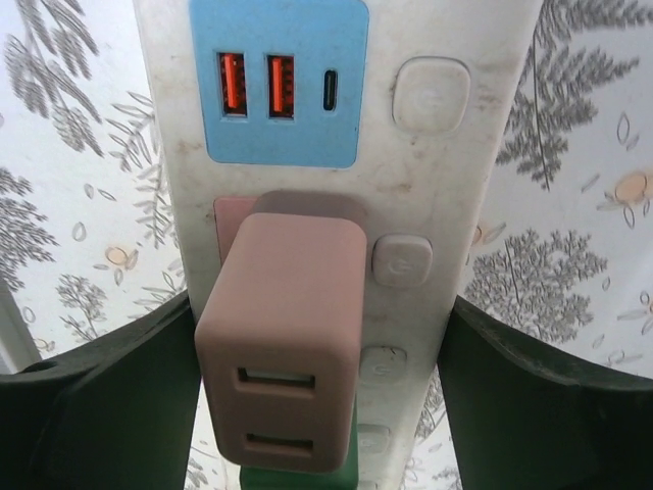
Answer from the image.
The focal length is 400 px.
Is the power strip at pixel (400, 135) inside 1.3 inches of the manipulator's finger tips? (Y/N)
N
